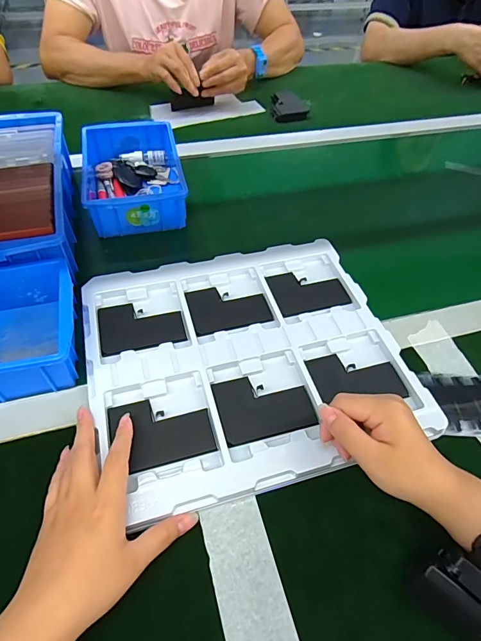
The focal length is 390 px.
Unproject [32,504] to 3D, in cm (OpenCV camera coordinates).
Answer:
(-17.0, 15.0, 32.1)

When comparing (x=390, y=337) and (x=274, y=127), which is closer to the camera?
(x=390, y=337)

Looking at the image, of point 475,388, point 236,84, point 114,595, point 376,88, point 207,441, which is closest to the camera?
point 114,595

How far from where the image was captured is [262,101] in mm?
842

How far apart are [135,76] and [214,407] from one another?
2.435 feet

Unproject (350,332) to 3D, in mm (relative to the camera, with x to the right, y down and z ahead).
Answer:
(123, 14, 441)

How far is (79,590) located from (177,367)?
19.7 cm

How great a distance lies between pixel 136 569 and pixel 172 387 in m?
0.157

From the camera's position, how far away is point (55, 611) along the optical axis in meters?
0.249

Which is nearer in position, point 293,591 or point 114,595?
point 114,595

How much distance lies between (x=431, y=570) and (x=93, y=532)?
246 mm

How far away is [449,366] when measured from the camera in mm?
442

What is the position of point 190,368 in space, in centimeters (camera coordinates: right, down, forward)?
(-5.1, 4.9, 40.2)

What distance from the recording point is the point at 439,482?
0.295m

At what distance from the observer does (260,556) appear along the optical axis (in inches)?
12.59

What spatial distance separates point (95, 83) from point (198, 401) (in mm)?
772

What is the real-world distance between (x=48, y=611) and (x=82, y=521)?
0.174 feet

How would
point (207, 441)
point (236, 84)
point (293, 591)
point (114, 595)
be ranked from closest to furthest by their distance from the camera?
point (114, 595), point (293, 591), point (207, 441), point (236, 84)

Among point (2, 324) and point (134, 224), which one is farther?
point (134, 224)

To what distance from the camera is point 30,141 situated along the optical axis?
54.6 centimetres

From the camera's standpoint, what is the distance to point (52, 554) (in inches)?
10.79

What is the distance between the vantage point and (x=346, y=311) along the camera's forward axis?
1.508 feet

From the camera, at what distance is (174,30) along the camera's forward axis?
0.940 meters
